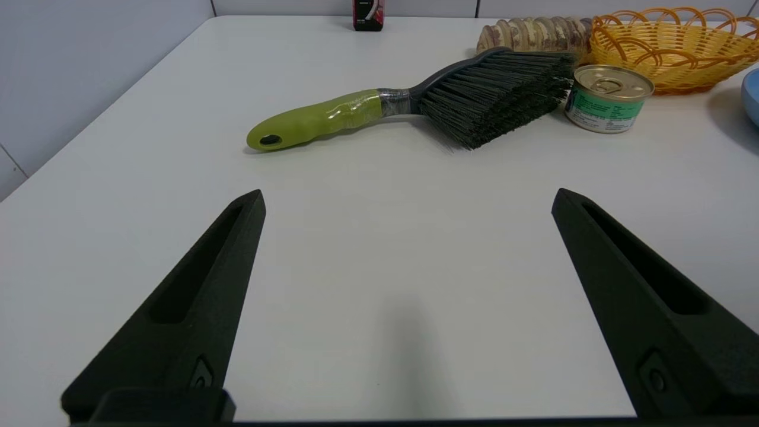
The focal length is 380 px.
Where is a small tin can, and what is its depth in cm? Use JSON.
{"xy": [609, 92], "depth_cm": 33.0}
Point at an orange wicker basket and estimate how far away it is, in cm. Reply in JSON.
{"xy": [686, 55], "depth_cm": 35.5}
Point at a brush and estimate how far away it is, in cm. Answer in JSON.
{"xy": [491, 92], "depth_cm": 30.3}
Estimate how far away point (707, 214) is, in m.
0.26
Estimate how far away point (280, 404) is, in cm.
16.9
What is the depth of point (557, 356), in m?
0.18
